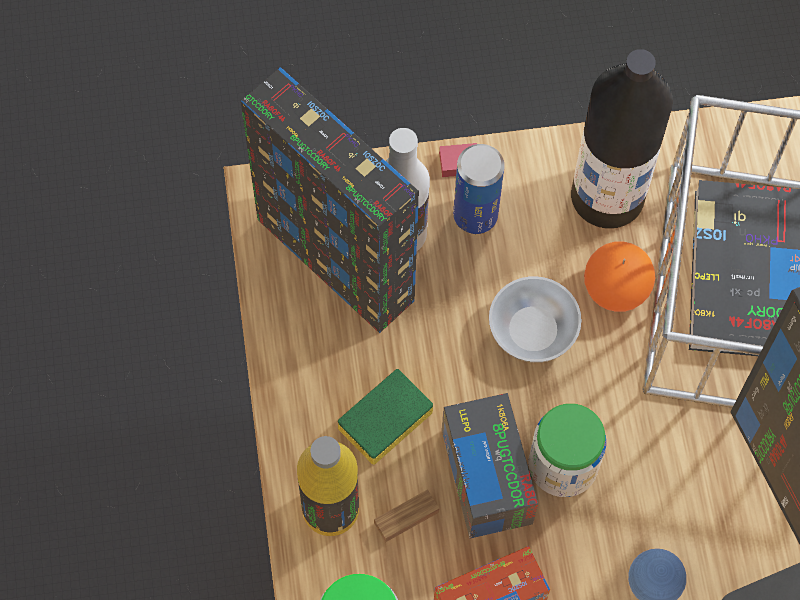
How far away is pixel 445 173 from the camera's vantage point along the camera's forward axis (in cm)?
222.9

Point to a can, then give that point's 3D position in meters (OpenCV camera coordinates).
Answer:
(478,188), at (0.087, -0.124, 2.094)

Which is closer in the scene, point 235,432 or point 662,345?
point 662,345

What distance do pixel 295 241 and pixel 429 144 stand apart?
8.64 inches

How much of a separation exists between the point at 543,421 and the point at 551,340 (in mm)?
168

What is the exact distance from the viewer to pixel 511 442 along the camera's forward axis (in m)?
2.03

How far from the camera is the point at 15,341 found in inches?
116.04

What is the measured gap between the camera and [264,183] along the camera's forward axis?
2.09 metres

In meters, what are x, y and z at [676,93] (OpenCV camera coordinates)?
(0.460, -0.344, 3.131)

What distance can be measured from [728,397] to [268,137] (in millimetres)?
605

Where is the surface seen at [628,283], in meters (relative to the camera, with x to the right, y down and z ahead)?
(0.256, -0.019, 2.111)

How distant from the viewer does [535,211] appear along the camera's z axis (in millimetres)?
2221

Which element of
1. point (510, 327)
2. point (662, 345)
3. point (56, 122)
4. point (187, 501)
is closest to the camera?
point (662, 345)

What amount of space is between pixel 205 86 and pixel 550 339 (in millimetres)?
1165

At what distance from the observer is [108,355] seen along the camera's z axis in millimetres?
2939

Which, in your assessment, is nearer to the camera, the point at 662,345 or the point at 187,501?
the point at 662,345

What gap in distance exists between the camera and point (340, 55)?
315.4 cm

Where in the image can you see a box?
(489,465)

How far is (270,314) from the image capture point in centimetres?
216.7
